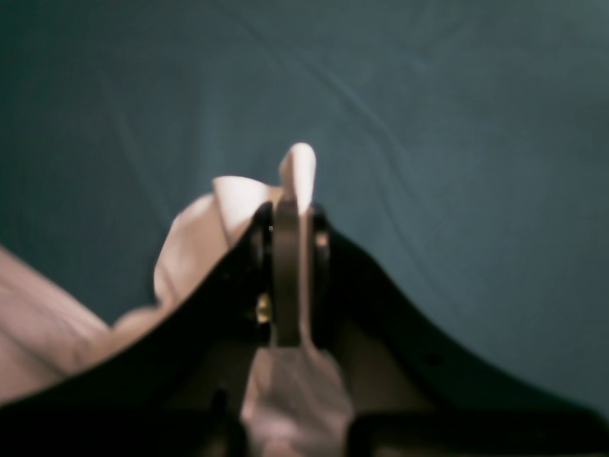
Prompt: the depth at the point at 44,20?
Response: 308 millimetres.

Prompt: The point at 558,278 is it farther from camera than the point at 468,85?
Response: No.

Prompt: Camera-to-point at 394,37 range?
Response: 197 millimetres.

Prompt: what depth is the point at 608,56 at
Response: 162 millimetres.

Prompt: Compute the depth of the point at 472,348 in camera coordinates.
Response: 161 millimetres.

